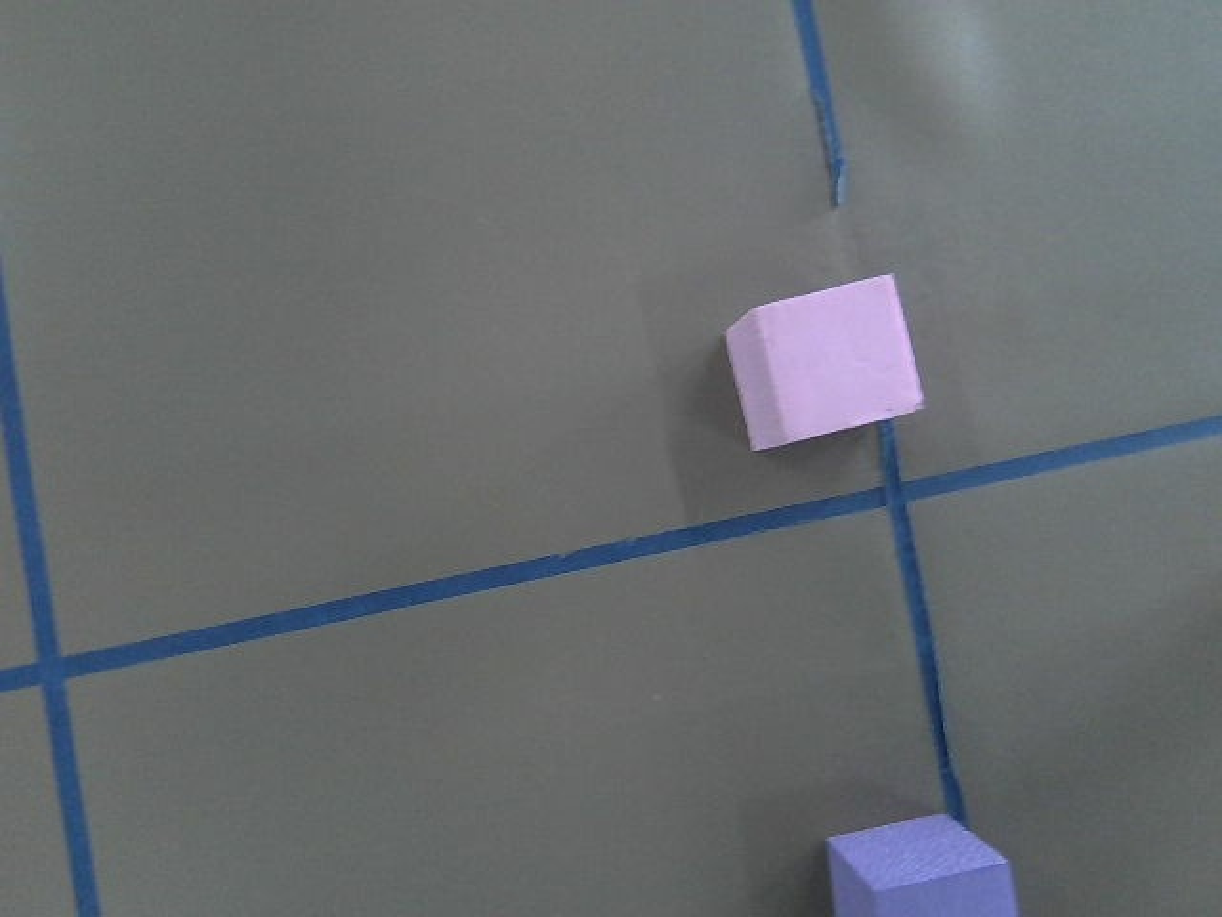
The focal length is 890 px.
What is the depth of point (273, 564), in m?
0.42
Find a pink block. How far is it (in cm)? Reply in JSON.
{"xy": [825, 363], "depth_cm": 38.8}
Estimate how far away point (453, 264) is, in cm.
43.3
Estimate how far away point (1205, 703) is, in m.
0.47
